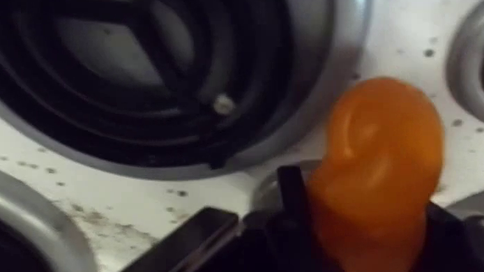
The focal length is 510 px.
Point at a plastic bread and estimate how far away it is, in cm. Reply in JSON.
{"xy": [384, 148], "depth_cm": 13.5}
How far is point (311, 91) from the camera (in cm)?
16.1
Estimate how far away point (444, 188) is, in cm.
19.4
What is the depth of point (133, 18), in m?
0.151
